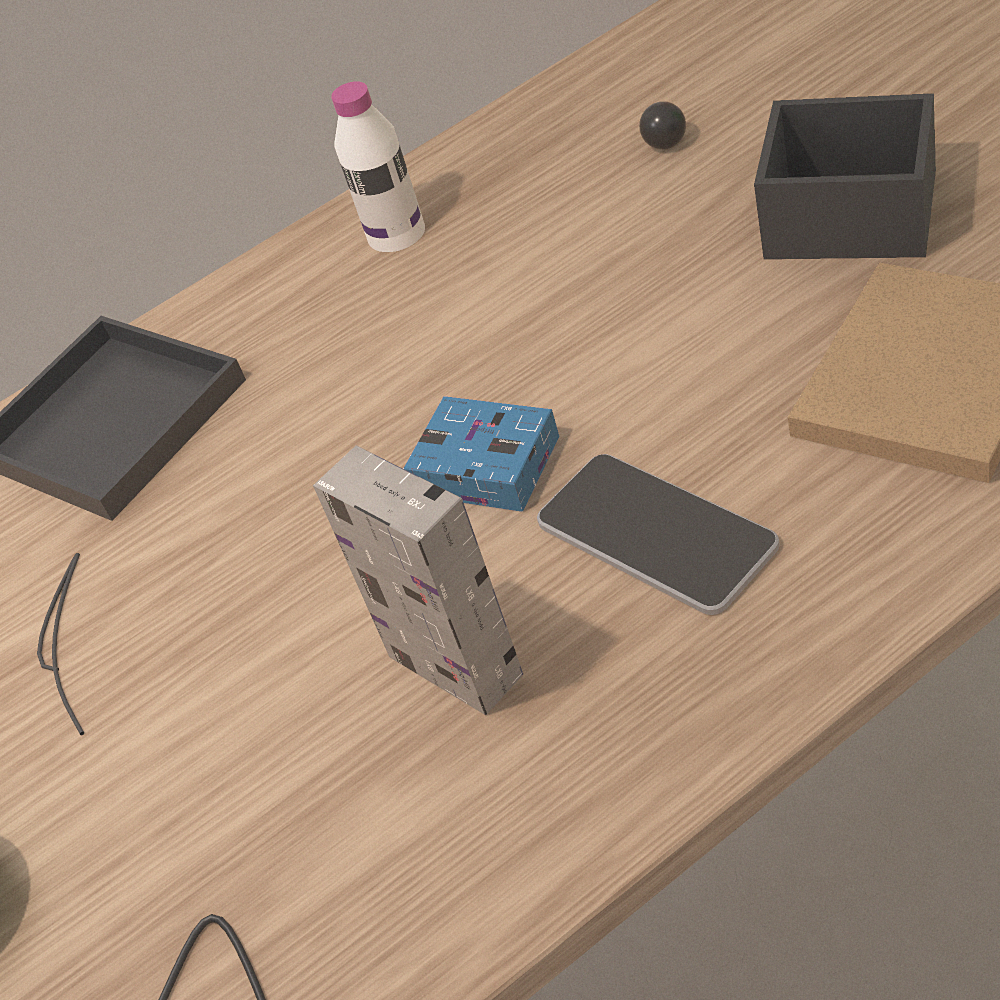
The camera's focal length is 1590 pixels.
What is the depth value of the tray at (111, 414)? Reply in plain English.
It's roughly 1.28 m from the lens.
More than 2.6 m between the camera and the bin at (847, 201)?
no
I'd like to know which is nearer the camera: point (21, 381) or the box at (912, 375). Reply in plain English.
Pretty sure it's the box at (912, 375).
Depth reading at point (349, 481)? Reply in plain English.
0.92 m from the camera.
Quick check: how far is the bin at (847, 201) from the box at (912, 375)? Reply in plain English.
Approximately 0.16 m.
